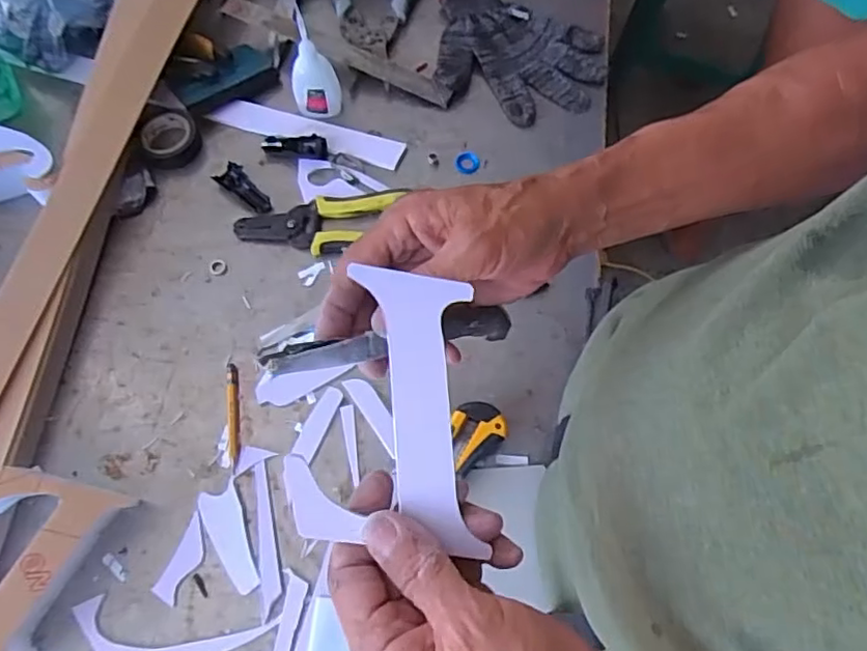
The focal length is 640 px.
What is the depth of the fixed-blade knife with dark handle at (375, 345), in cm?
32.8
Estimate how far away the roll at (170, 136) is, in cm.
62.2
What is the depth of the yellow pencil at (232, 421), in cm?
51.9
